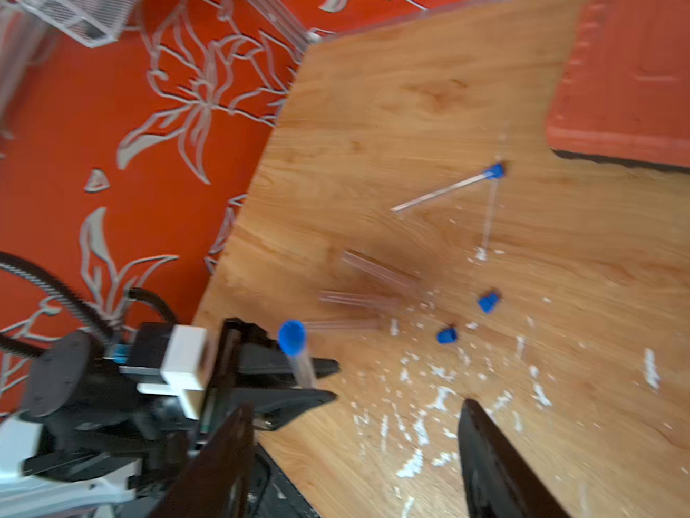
<question>Along the gripper's forward direction, how far do the fingertips have left to the orange case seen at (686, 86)? Tell me briefly.</question>
<answer>Around 25.9 cm to go.</answer>
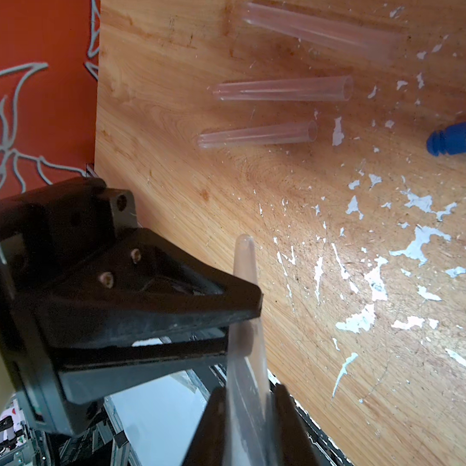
<question>Along the gripper's forward direction, how far do the fingertips have left to the blue stopper seen at (453, 141)? Tell me briefly.</question>
<answer>Around 10.5 cm to go.</answer>
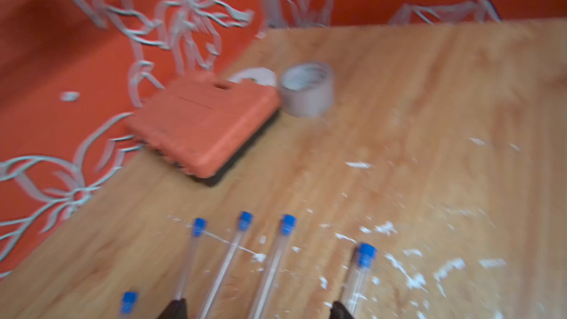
<question>Along the gripper's forward direction, how far do the fingertips have left to the blue stopper seen at (288, 219)? Tell me briefly.</question>
<answer>Around 17.2 cm to go.</answer>
